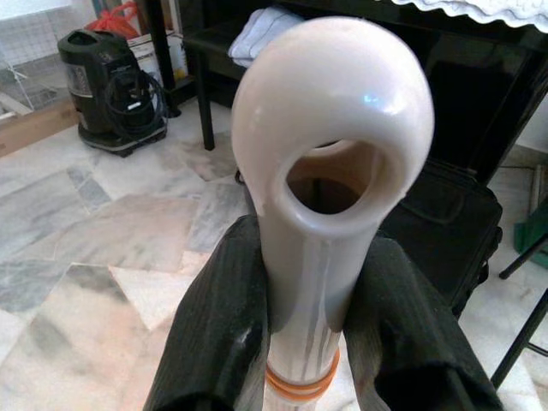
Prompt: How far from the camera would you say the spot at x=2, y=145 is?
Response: about 131.0 centimeters

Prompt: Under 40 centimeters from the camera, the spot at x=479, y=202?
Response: no

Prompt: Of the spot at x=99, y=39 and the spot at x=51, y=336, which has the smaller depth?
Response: the spot at x=51, y=336

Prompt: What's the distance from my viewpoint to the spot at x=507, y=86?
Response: about 97.3 centimeters

